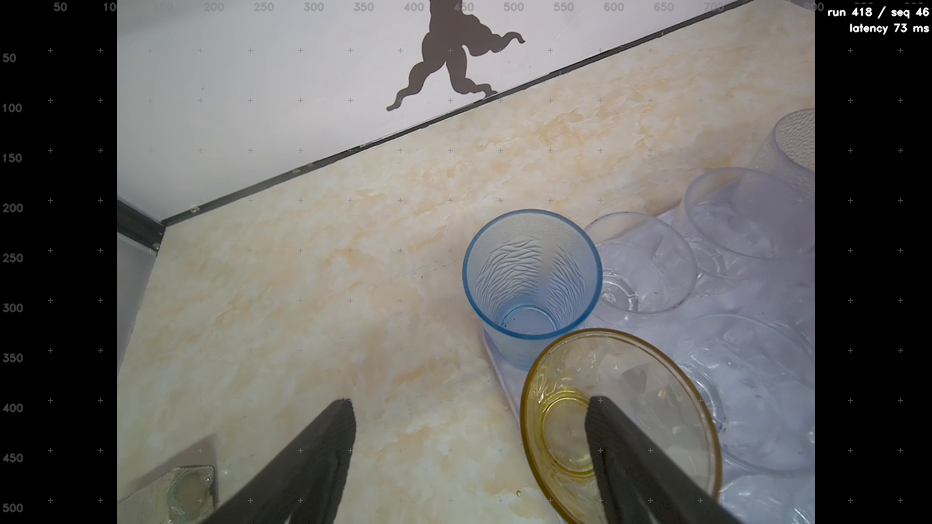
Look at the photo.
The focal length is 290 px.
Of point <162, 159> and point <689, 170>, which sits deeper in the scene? point <162, 159>
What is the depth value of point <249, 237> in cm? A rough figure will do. 44
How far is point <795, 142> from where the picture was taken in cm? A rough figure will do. 25
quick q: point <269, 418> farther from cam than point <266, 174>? Nope.
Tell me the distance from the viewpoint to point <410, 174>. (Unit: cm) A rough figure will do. 44
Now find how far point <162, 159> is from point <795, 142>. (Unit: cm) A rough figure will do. 79
